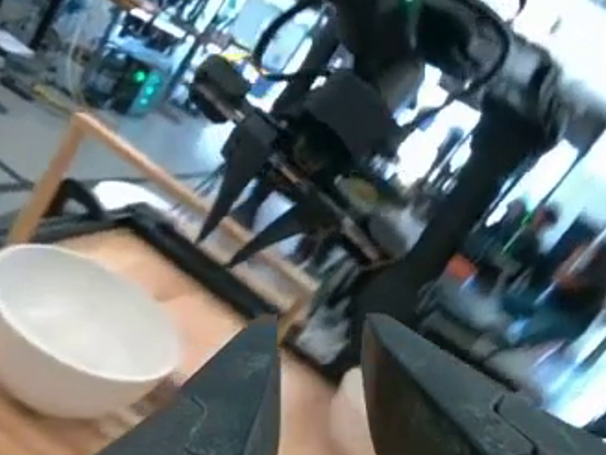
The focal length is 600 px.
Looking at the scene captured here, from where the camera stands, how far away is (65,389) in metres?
0.359

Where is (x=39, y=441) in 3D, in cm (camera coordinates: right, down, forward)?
(-17.6, 14.3, 38.5)

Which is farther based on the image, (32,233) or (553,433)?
(32,233)

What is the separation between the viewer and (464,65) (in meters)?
0.475

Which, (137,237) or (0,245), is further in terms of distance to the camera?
(137,237)

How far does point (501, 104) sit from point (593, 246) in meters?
3.200

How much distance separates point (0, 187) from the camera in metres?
2.536

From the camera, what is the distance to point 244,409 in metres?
0.069

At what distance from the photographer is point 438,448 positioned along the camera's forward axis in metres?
0.071

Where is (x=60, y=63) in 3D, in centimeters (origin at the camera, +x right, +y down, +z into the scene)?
(-165.3, -110.9, 398.7)

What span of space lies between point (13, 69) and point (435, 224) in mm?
3831

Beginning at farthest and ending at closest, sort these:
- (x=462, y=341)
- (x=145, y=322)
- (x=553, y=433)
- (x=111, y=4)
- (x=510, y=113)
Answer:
(x=111, y=4)
(x=462, y=341)
(x=510, y=113)
(x=145, y=322)
(x=553, y=433)

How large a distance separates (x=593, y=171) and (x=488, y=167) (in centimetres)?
349.7

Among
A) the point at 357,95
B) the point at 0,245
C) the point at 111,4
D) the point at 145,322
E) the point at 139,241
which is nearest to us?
the point at 357,95

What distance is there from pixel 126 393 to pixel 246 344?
0.319 metres

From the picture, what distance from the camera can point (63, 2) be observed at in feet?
13.432

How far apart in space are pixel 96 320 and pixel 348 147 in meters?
0.237

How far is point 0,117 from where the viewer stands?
3.227m

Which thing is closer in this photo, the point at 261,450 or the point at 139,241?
the point at 261,450

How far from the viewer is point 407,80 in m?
0.446

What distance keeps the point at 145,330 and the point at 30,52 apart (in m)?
4.036

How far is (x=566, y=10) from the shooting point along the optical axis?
12.338 ft

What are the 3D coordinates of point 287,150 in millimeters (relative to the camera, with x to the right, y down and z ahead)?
(-11, -52, 407)
